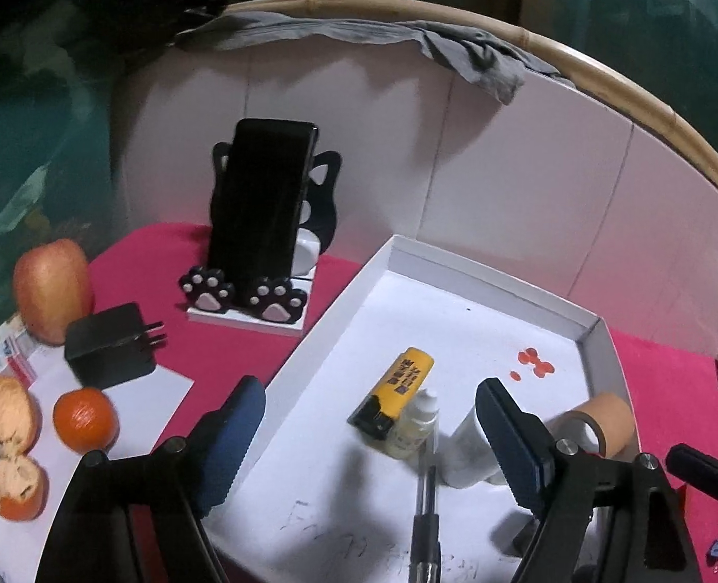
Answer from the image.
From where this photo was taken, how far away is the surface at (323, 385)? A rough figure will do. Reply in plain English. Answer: From where the picture was taken, the surface at (323, 385) is about 0.21 meters away.
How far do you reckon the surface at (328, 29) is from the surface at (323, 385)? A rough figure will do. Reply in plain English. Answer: Measured in 3D, the distance from the surface at (328, 29) to the surface at (323, 385) is 0.30 meters.
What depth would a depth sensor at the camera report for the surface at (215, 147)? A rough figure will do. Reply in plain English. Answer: The z-distance from the camera to the surface at (215, 147) is 0.24 meters.
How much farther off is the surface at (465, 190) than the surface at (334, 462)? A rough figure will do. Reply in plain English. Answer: The surface at (465, 190) is more remote from the camera than the surface at (334, 462) by 0.12 meters.
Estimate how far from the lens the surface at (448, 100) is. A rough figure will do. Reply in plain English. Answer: The surface at (448, 100) is at a depth of 0.24 meters.
